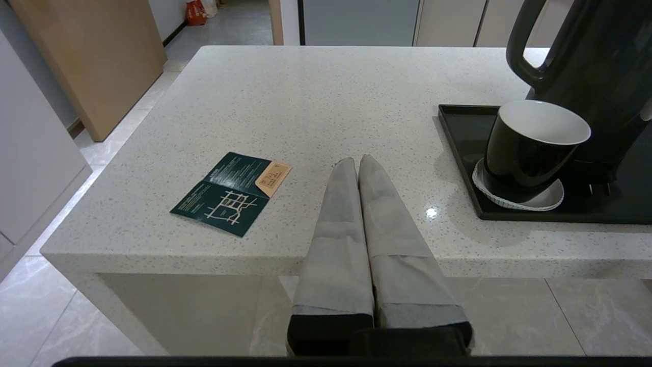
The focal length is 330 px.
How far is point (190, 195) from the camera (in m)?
0.406
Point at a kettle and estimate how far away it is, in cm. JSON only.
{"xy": [592, 78], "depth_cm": 37.9}
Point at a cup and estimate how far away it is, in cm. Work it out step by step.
Position in the image: (540, 130)
Edge pixels: (515, 202), (551, 104)
Size in pixels = √((551 − 515)² + (202 − 104)²) = 104 px
True size ≈ 12.0 cm
Depth = focal length × true size ÷ size in pixels = 330 × 12.0 ÷ 104 = 38.1 cm
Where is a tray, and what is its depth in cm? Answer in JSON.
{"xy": [614, 203], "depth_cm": 39.4}
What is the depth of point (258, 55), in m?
0.745
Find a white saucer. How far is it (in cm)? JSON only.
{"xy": [548, 199], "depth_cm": 38.2}
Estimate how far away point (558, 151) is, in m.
0.326
